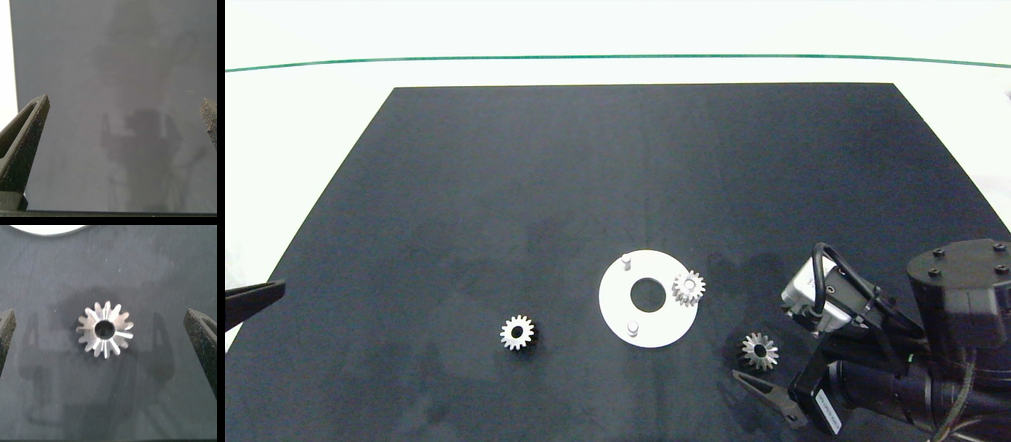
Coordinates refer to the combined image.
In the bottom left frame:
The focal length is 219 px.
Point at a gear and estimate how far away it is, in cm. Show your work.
Location: (105, 330)
Edges: (85, 310), (122, 347)
Span in pixels = √((122 − 85)² + (347 − 310)²) = 52 px
True span ≈ 3.9 cm
Distance from the camera = focal length × true span ÷ span in pixels = 219 × 3.9 ÷ 52 = 16.4 cm
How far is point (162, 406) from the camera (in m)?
0.187
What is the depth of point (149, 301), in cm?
18.0
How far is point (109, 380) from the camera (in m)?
0.188
